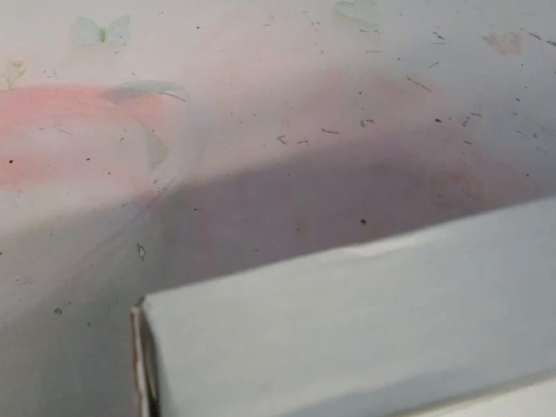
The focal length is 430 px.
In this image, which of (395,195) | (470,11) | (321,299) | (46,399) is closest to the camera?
(321,299)

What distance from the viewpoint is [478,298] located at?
7.6cm

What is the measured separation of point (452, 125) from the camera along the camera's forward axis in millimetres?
309

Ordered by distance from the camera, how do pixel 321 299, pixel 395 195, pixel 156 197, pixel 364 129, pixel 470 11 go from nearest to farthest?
pixel 321 299, pixel 156 197, pixel 395 195, pixel 364 129, pixel 470 11

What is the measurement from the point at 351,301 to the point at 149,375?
0.032 meters

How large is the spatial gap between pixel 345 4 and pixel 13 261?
304 millimetres

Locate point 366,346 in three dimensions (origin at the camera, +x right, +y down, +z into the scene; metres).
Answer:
(0.011, 0.018, 0.067)

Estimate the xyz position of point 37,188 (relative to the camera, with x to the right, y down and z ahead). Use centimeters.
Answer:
(-13.1, -0.9, 21.4)

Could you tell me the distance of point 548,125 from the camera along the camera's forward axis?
12.86 inches

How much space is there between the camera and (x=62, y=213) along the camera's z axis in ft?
0.692

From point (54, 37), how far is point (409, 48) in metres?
0.257

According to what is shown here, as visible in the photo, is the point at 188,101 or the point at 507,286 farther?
the point at 188,101

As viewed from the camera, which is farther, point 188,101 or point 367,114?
point 367,114

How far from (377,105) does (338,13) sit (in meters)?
0.095

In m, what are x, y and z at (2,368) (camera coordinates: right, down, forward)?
(-0.117, 0.065, 0.167)

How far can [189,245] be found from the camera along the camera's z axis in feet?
0.722

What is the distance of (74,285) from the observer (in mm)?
193

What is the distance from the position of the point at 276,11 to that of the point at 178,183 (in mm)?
175

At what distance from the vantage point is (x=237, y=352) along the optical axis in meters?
0.063

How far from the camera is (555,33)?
15.31 inches

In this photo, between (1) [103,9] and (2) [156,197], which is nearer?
(2) [156,197]

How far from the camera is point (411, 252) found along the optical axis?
7.9 centimetres

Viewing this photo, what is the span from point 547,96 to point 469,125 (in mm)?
68
